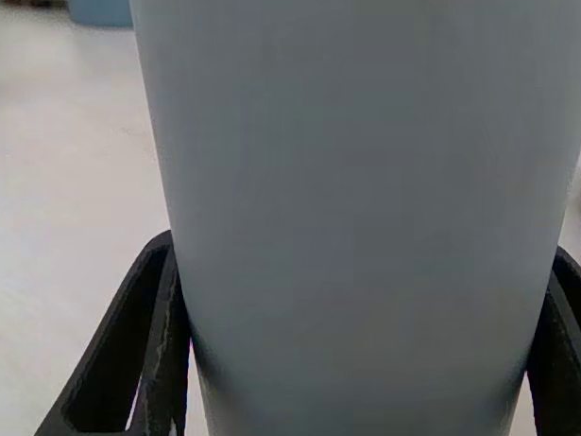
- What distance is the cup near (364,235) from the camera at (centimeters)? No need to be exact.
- ~7 cm
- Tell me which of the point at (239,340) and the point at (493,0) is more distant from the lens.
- the point at (239,340)
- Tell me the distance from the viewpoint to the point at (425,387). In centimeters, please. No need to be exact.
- ~8 cm
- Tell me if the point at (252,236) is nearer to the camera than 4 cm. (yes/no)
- no
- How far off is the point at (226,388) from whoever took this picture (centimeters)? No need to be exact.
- ~10 cm
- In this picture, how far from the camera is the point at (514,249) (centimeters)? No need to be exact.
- ~8 cm
